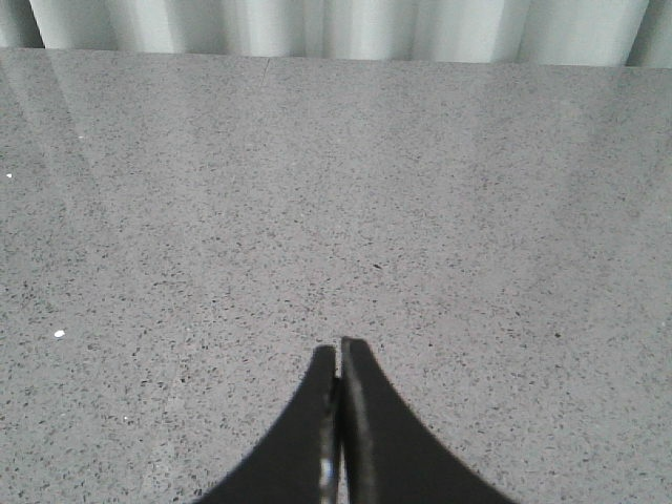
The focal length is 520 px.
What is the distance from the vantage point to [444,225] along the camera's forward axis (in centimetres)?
41.0

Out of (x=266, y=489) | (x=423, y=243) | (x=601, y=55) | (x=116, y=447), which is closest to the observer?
(x=266, y=489)

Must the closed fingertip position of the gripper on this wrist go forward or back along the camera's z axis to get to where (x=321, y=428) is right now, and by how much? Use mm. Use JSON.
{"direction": "back", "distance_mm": 37}

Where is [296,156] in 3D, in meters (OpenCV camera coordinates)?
(-0.033, -0.077, 0.478)

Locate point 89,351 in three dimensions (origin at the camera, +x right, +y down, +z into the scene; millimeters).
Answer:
(-147, 67, 316)

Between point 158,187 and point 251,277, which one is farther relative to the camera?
point 158,187

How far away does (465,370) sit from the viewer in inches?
12.25

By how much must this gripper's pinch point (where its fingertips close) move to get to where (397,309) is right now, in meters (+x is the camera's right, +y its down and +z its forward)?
(0.040, 0.014, 0.229)

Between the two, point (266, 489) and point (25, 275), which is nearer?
point (266, 489)

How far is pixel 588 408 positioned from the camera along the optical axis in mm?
294

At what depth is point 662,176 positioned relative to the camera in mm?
466

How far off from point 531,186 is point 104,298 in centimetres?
35.2

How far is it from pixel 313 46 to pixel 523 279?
1.395 feet

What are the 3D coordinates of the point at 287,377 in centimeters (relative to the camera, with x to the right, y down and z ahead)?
(-2.7, 8.1, 30.5)

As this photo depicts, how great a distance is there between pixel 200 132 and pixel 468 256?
0.932ft

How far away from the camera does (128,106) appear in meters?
0.54

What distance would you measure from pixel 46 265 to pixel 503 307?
1.046 feet

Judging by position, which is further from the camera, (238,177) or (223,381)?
(238,177)

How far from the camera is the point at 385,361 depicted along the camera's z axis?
314 mm

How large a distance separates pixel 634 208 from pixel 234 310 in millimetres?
334

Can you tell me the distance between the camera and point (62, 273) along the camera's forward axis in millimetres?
363

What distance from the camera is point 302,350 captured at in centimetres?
31.9

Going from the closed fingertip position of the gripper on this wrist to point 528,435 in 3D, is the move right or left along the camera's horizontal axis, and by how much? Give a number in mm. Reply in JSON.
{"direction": "right", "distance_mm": 103}

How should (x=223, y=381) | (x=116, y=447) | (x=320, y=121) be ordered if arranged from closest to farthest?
(x=116, y=447), (x=223, y=381), (x=320, y=121)

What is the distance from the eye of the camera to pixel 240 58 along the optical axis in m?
0.63

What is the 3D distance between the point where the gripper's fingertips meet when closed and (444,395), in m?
0.20

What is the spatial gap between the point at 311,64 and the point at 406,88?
12.4cm
